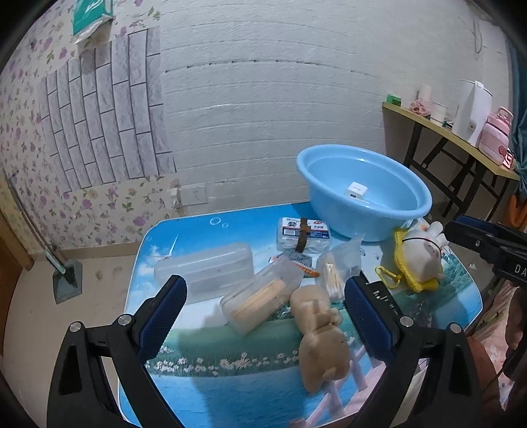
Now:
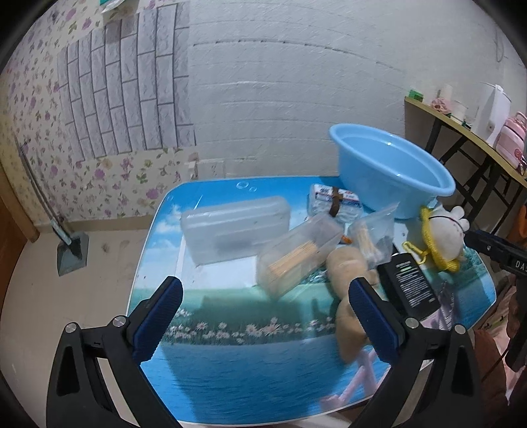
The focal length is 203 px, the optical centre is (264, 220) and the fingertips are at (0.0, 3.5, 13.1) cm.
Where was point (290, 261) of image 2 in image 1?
[257, 300]
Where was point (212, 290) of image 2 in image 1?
[188, 329]
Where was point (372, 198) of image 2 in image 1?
[342, 225]
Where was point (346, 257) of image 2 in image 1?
[309, 296]
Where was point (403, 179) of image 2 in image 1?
[369, 209]
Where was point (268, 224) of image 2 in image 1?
[232, 270]
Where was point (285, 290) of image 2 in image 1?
[253, 327]
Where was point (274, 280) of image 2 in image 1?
[242, 319]
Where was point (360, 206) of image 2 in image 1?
[328, 237]
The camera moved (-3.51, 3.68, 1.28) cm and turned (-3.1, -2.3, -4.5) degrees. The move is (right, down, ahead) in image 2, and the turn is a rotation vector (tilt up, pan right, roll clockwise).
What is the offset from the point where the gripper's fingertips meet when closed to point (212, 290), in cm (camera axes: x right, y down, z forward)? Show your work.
Same point in image 1: (188, 329)
Lens distortion: too large to triangulate
Estimated depth ≈ 20.2 cm
Right of the camera ≈ -5.6 cm
Down from the camera ≈ 7.4 cm
From the fingertips = (right, down, depth) − fingertips = (-5.6, 7.4, 20.2) − (0.0, 3.5, 13.1) = (-5.6, 3.9, 7.1) cm
Between the fingers? no
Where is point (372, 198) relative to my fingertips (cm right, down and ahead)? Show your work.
Same point in image 1: (342, 225)
Lens distortion: too large to triangulate
Estimated depth ≈ 27.8 cm
Right of the camera ≈ 16.5 cm
Down from the camera ≈ -3.4 cm
From the fingertips = (right, down, depth) − fingertips = (16.5, -3.4, 27.8) − (0.0, 3.5, 13.1) = (16.5, -6.9, 14.7) cm
Between the fingers? no
